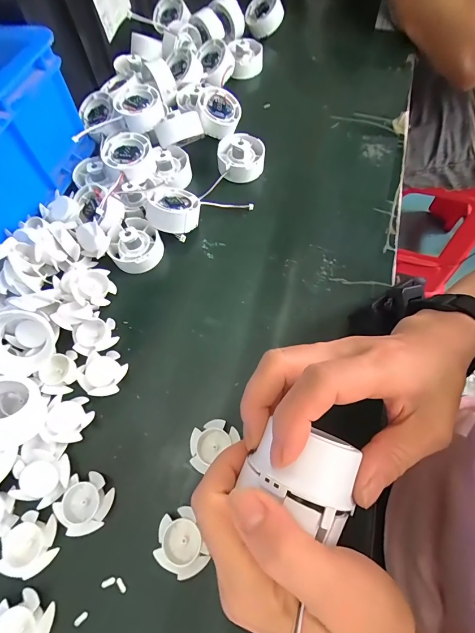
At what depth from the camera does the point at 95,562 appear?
9.44 inches

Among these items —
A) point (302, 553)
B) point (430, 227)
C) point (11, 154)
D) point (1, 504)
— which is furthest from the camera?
point (430, 227)

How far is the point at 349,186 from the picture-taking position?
376mm

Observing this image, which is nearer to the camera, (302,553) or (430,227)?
(302,553)

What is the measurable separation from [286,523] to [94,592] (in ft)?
0.640

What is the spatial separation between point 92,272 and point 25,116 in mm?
156

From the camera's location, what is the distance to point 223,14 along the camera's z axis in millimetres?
461

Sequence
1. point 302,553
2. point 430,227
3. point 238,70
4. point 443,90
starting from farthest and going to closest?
point 430,227
point 443,90
point 238,70
point 302,553

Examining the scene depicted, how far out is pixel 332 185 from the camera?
380 mm

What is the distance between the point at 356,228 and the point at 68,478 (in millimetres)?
355

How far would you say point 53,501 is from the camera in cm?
25.1

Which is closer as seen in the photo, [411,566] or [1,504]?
[1,504]

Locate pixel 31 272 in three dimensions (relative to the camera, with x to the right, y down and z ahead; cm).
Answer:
(-19.0, -4.1, 30.3)

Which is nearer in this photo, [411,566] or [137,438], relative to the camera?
[137,438]

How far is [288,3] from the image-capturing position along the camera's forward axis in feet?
2.015

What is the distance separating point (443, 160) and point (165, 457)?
2.534 feet

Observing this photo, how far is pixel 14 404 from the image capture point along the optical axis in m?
0.282

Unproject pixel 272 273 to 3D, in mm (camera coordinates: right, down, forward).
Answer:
(36, -44, 334)

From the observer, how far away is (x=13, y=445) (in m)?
0.251

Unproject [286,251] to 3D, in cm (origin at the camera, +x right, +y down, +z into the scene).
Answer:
(5.1, -6.7, 34.0)

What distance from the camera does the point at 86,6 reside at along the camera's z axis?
1.272 ft

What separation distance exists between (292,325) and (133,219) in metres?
0.197

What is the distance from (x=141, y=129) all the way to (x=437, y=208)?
128.6cm
